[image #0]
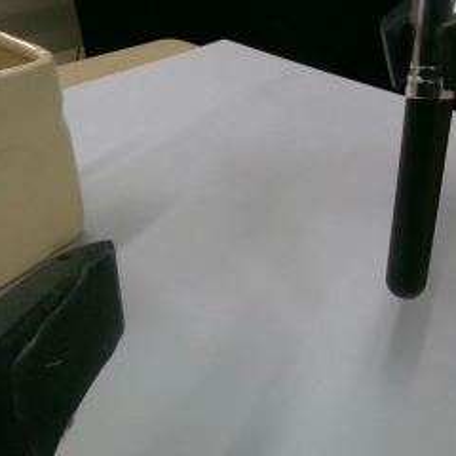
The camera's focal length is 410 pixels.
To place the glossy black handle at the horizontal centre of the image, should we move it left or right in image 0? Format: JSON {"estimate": "left"}
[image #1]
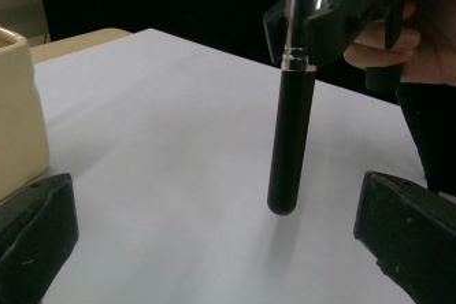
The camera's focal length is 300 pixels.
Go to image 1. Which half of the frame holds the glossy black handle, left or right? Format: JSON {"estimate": "right"}
